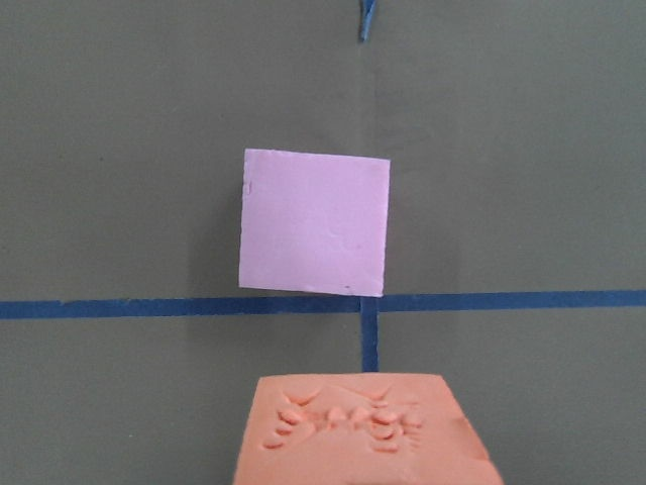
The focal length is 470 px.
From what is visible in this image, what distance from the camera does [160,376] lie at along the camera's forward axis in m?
0.250

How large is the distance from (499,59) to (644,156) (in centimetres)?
9.8

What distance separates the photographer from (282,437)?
0.118 metres

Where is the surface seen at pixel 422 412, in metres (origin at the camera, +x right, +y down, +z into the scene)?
(0.027, 0.045, 0.126)

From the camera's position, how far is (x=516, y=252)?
25.8 cm

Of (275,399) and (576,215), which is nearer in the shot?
(275,399)

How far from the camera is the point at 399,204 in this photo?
9.93 inches

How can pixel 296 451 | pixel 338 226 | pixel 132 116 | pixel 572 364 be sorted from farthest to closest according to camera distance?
pixel 572 364 > pixel 132 116 > pixel 338 226 > pixel 296 451

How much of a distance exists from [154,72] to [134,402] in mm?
173

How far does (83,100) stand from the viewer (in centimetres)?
23.7

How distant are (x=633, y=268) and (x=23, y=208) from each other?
33.0 cm

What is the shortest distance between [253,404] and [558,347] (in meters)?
0.203

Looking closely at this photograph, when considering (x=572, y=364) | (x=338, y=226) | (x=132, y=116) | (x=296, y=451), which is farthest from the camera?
(x=572, y=364)

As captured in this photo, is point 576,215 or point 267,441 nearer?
point 267,441

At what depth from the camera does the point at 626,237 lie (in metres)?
0.261

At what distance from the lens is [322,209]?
0.190m

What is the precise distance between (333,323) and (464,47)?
0.163 meters

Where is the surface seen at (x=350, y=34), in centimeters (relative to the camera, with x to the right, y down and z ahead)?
(1.4, -10.9, 24.4)

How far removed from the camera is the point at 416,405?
0.129m

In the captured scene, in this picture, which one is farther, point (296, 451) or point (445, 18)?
point (445, 18)

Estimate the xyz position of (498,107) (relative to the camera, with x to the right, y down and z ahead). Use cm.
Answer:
(9.4, -7.3, 25.1)

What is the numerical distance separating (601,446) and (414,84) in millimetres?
231

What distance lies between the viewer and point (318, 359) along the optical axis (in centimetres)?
25.5
